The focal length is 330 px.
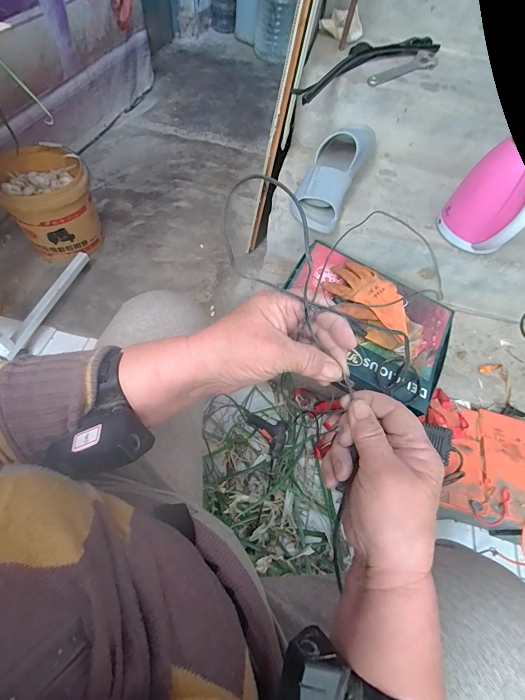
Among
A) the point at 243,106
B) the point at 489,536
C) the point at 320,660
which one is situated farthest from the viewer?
the point at 243,106

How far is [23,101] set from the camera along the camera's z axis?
3.430 feet

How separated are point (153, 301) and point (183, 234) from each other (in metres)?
0.834

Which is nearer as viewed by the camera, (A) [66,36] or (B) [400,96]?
(B) [400,96]

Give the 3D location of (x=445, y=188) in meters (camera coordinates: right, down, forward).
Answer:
(0.459, -0.403, 0.814)

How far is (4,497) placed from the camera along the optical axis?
184 mm

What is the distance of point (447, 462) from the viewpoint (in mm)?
633

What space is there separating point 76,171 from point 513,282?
4.041 feet

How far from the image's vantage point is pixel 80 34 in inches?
48.23

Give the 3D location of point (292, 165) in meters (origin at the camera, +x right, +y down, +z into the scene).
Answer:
(0.075, -0.468, 0.826)

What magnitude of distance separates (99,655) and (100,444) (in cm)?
10.8

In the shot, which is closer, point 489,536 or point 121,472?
point 121,472

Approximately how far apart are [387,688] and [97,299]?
1081mm

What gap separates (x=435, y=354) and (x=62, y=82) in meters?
1.567

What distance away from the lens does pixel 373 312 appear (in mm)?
692

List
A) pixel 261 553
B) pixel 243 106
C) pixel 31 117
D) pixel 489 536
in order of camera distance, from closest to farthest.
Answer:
pixel 261 553, pixel 489 536, pixel 31 117, pixel 243 106

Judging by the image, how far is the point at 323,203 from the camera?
0.706 meters

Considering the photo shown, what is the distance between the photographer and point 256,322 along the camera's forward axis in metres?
0.235

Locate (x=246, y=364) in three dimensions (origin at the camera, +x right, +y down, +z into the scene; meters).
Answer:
(-0.011, 0.010, 0.228)

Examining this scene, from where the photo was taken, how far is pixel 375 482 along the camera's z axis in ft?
0.705

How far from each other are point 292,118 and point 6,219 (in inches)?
39.21

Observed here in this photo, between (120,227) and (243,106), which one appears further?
(243,106)

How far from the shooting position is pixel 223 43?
2.024 m
